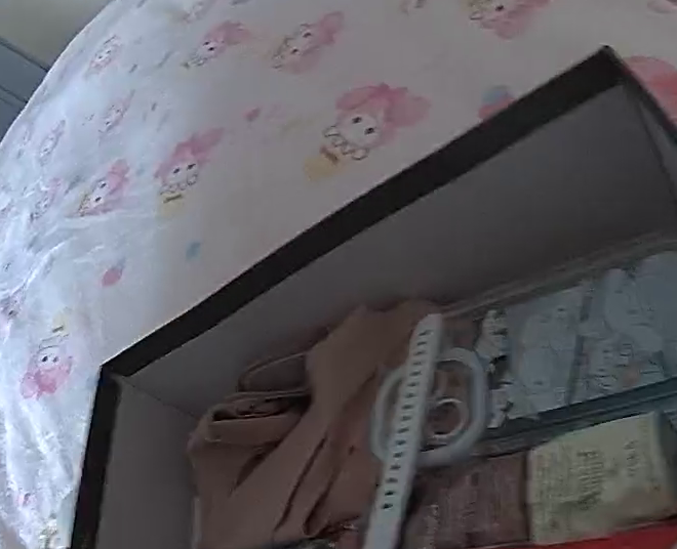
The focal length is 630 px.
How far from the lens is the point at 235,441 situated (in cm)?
29.7

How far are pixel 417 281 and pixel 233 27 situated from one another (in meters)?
0.519

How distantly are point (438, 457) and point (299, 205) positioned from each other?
0.848 ft

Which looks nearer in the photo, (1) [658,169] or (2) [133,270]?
(1) [658,169]

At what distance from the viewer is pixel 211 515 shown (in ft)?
0.962

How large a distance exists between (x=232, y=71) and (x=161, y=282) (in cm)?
24.8

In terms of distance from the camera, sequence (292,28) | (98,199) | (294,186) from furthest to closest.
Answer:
1. (98,199)
2. (292,28)
3. (294,186)

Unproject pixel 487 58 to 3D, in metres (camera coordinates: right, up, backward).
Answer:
(0.105, 0.149, -0.406)

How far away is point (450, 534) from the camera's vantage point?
0.193 m

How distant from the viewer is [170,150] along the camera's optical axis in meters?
0.609

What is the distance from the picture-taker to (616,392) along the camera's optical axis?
0.198 m

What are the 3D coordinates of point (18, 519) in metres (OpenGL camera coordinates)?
(-0.276, -0.207, -0.468)

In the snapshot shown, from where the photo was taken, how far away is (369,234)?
26.1 centimetres

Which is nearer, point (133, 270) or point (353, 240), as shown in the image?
point (353, 240)

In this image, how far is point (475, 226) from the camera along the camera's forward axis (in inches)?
10.02

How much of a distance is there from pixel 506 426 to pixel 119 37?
3.015 feet

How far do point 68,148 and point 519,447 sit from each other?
832 mm

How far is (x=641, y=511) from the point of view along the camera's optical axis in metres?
0.156

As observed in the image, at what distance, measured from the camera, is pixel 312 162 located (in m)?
0.460

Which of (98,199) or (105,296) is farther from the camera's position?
(98,199)

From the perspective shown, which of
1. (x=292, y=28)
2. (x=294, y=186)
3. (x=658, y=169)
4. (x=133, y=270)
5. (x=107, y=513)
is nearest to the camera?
(x=658, y=169)

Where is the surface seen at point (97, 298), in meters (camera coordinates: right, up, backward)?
(-0.221, -0.017, -0.560)

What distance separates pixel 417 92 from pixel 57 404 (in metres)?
0.398
